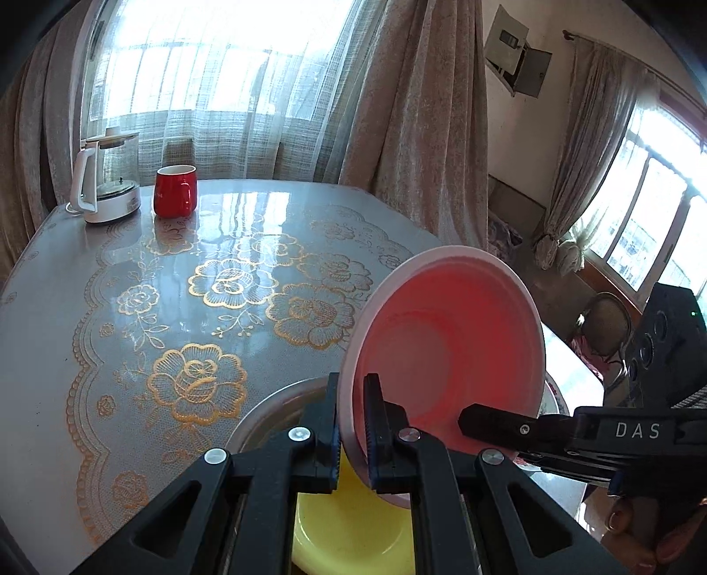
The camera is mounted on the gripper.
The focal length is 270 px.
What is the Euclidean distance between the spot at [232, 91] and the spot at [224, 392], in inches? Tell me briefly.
roughly 38.3 in
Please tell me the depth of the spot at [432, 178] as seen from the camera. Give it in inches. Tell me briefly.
Approximately 38.6 in.
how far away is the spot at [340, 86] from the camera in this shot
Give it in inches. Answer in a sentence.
The camera is 32.6 in from the spot at [340, 86].
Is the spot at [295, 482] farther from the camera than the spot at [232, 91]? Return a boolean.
False
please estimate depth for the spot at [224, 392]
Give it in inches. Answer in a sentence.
It's about 8.2 in away.
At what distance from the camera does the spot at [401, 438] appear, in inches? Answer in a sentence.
The spot at [401, 438] sits about 2.9 in away.
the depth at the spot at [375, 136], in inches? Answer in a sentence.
It's about 35.7 in away.
